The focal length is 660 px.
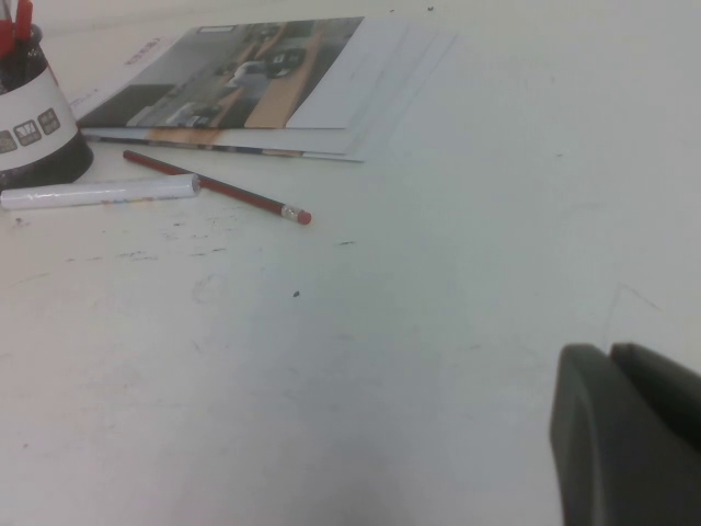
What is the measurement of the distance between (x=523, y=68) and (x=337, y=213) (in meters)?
0.217

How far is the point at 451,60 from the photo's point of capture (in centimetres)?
53.6

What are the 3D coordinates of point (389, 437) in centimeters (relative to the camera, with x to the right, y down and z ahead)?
(2.0, 6.9, 27.2)

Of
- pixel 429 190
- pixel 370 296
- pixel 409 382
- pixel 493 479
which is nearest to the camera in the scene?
pixel 493 479

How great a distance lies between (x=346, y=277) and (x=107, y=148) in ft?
0.846

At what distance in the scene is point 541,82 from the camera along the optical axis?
0.489 metres

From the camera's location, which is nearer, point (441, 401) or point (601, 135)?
point (441, 401)

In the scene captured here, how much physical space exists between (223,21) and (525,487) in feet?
1.940

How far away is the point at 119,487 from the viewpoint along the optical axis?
0.278 meters

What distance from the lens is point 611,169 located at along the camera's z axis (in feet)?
1.268

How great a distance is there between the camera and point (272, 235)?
393mm

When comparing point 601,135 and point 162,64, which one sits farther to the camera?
point 162,64

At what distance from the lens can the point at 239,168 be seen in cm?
45.4

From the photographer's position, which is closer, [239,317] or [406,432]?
[406,432]

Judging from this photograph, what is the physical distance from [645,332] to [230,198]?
0.257 metres

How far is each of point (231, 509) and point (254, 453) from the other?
0.083ft

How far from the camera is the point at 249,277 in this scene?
0.367 metres

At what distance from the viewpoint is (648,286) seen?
30.7cm

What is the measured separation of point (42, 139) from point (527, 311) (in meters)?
0.342

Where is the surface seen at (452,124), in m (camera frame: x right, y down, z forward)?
(0.077, -0.101, 0.458)

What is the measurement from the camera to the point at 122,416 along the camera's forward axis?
1.005ft

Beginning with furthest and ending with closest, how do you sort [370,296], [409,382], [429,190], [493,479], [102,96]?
[102,96]
[429,190]
[370,296]
[409,382]
[493,479]

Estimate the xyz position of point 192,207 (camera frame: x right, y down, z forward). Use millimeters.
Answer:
(-96, -41, 427)
